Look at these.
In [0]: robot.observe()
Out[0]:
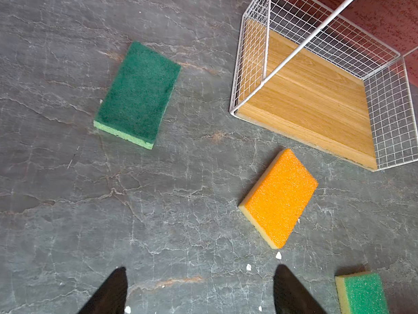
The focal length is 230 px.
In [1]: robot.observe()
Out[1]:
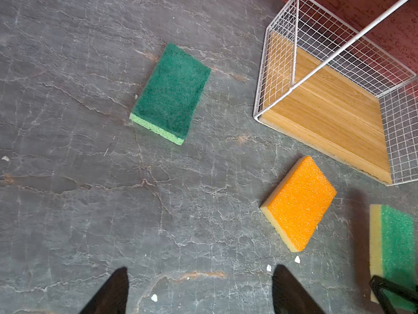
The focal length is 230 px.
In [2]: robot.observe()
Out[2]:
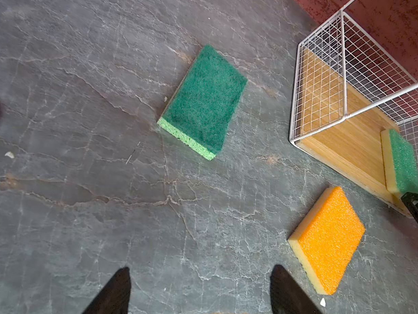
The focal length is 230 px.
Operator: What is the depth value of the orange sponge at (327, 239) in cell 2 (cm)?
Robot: 28.0 cm
